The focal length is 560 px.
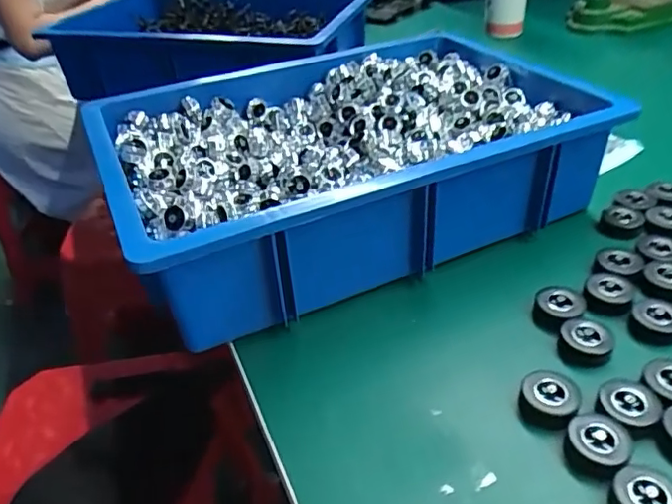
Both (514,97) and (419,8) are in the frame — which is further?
(419,8)

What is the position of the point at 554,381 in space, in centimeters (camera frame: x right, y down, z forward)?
(14.8, 8.8, 37.9)

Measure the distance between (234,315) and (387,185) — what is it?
0.505 ft

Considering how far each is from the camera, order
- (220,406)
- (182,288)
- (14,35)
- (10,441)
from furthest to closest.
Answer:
(14,35) > (220,406) > (10,441) > (182,288)

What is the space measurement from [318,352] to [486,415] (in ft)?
0.44

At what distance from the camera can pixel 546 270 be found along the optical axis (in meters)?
0.49

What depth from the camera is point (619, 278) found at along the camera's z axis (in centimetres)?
47.2

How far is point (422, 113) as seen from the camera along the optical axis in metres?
0.62

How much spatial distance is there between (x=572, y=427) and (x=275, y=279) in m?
0.23

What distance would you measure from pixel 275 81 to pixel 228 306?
36.3cm

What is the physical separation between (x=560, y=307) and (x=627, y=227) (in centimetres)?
15.7

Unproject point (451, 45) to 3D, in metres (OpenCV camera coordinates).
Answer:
(0.155, -0.279, 0.750)

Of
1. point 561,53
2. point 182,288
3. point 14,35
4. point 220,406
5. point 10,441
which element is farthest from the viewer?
point 14,35

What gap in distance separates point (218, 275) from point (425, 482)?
0.19 meters

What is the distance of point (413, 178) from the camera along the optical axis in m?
0.43

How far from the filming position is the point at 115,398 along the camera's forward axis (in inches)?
30.87

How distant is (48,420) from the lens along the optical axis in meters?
0.79

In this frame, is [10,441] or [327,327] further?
[10,441]

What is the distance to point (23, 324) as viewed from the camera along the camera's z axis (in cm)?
182.1

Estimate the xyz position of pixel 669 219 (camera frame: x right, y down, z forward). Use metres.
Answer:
(0.329, -0.032, 0.546)

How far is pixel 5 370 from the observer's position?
5.913 feet

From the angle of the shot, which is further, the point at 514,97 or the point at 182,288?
the point at 514,97

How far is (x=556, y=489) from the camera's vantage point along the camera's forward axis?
333 millimetres
